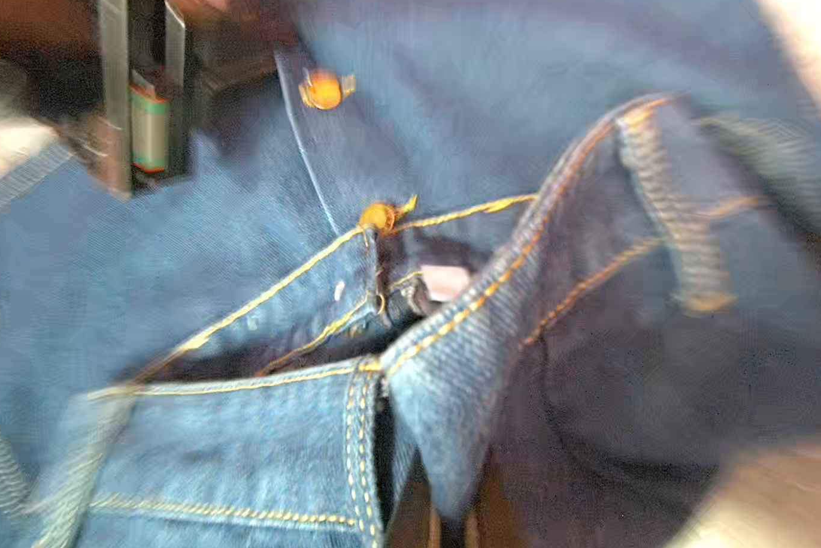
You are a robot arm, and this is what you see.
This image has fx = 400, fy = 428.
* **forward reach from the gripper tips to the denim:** 7.5 centimetres
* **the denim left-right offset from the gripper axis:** left: 11.8 centimetres
